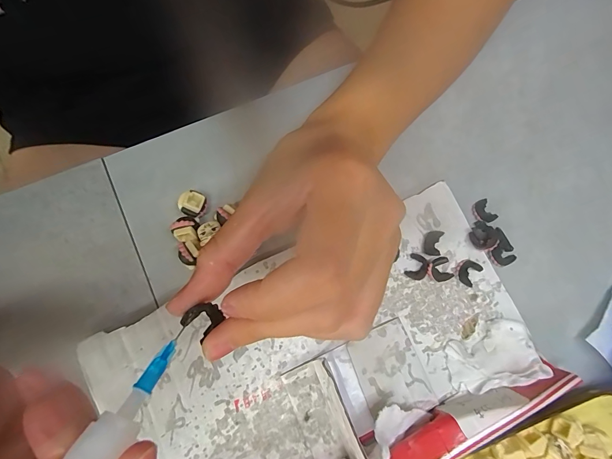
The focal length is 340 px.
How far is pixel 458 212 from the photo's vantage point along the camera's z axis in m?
0.215

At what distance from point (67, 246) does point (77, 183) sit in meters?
0.041

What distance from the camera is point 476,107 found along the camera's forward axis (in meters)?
0.237

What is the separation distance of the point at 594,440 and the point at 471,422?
0.247ft

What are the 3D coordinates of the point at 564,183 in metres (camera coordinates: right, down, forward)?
(0.182, -0.032, 0.224)

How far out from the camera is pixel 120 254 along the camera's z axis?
217mm

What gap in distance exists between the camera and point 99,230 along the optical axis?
0.221 meters

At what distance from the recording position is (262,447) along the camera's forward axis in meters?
0.187

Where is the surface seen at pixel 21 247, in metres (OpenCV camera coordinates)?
(-0.172, 0.011, 0.221)

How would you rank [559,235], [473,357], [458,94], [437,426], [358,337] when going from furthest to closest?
[458,94] > [559,235] > [473,357] > [437,426] > [358,337]

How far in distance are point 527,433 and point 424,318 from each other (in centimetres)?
8.0

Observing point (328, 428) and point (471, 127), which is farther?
point (471, 127)

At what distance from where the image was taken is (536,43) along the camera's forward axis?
0.254 m

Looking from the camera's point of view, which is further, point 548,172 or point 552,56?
point 552,56

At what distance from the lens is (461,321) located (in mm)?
202

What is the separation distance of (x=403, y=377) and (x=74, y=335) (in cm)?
19.0

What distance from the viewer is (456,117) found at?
23.5 cm

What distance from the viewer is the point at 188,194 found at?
0.702ft

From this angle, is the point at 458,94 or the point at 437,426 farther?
the point at 458,94

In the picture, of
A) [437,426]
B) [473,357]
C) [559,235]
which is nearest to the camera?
[437,426]

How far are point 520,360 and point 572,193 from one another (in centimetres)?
12.2

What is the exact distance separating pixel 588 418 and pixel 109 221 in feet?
1.012

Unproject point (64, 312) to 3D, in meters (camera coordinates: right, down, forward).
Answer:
(-0.139, 0.048, 0.210)
